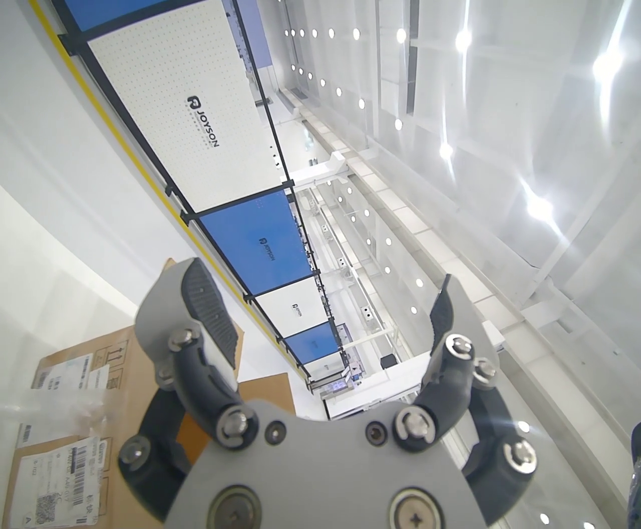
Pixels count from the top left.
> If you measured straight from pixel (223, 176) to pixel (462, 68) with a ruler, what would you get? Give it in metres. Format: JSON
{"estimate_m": 8.72}
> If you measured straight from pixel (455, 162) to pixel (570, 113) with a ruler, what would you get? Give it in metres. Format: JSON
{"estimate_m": 3.65}
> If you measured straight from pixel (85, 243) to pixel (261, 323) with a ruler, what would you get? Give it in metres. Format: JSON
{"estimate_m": 2.92}
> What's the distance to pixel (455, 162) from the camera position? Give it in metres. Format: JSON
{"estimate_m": 8.56}
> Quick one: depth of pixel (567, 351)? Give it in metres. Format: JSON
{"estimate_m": 6.56}
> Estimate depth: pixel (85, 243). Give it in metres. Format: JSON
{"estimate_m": 1.20}
